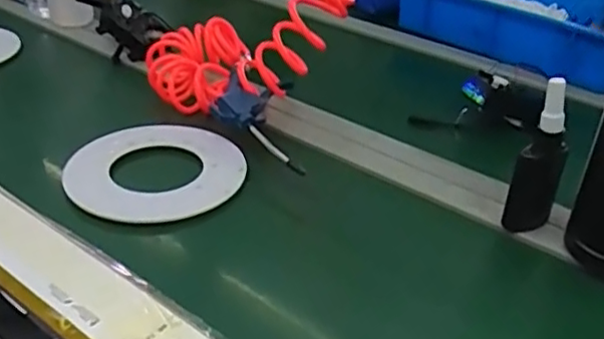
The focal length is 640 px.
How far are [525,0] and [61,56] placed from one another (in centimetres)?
81.5

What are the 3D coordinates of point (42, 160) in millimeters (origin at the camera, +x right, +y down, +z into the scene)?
(-412, -14, 1012)

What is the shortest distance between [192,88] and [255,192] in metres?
0.230

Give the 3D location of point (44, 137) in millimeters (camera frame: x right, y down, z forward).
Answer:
(-404, -50, 998)

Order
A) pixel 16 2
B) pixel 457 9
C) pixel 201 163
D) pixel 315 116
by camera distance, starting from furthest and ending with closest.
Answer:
pixel 16 2 > pixel 457 9 > pixel 315 116 > pixel 201 163

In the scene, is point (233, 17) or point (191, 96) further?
point (233, 17)

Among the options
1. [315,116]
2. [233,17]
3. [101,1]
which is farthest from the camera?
[233,17]

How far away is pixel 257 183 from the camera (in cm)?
69.9

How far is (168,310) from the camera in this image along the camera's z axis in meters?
0.517

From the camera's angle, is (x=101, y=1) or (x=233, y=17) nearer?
(x=101, y=1)

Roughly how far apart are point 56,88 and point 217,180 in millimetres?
411

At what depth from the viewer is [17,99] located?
3.130 ft

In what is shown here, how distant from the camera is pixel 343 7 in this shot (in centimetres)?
77.5

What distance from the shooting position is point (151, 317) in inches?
20.06

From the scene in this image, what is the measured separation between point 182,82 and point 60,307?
39.7 centimetres

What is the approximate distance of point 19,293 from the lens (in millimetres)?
536

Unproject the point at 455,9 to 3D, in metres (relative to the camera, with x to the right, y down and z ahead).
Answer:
(0.255, -0.267, 1.062)

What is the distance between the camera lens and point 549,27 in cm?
96.0

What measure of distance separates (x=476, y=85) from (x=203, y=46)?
37.2 centimetres

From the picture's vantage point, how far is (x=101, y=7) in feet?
3.124

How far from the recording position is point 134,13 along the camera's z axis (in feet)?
3.095

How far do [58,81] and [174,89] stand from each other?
0.217 metres

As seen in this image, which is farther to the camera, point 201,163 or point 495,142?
point 495,142
